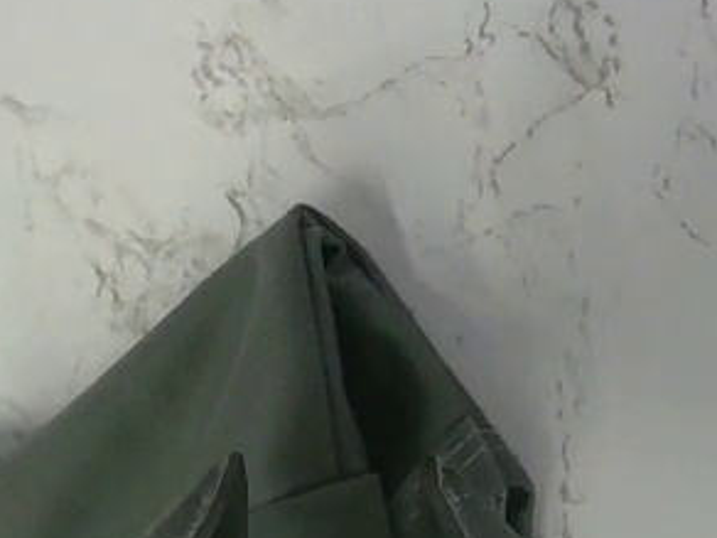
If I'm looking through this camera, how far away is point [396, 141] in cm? 18.2 cm
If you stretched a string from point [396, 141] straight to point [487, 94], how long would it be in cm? 1.9 cm
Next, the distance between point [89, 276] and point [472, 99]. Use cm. 9.0 cm
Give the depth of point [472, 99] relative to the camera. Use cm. 17.7 cm
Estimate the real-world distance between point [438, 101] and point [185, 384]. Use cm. 7.3 cm
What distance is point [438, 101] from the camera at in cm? 17.9 cm
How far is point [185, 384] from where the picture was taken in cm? 18.9 cm
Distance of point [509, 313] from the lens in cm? 17.5 cm
